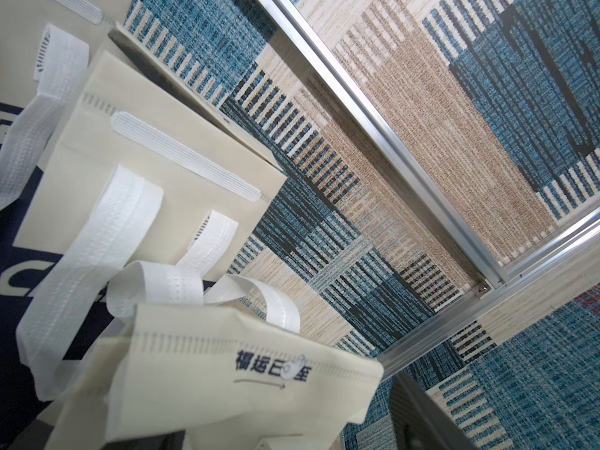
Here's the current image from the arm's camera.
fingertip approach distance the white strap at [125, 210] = 6.2 cm
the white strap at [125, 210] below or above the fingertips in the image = Above
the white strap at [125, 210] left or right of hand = Left
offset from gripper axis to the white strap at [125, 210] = Left: 7.8 cm / up: 3.6 cm
